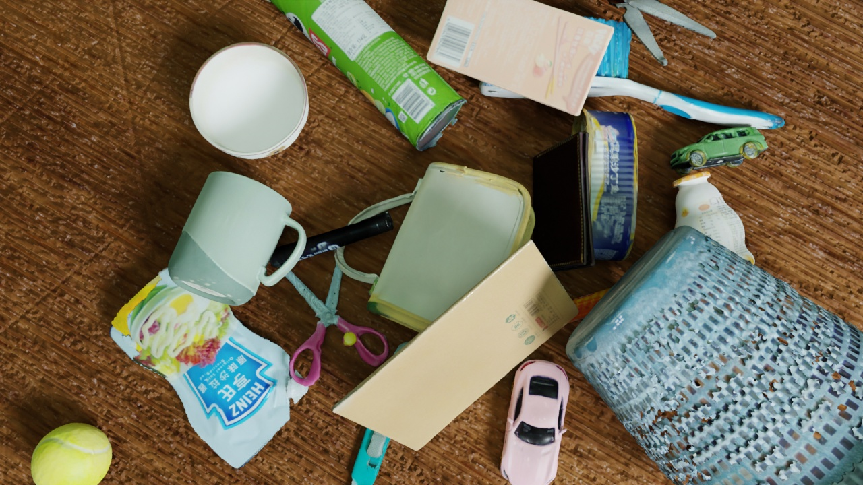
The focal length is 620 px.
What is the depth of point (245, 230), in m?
0.54
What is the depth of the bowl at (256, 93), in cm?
62.1
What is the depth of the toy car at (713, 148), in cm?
61.8
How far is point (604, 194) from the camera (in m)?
0.57
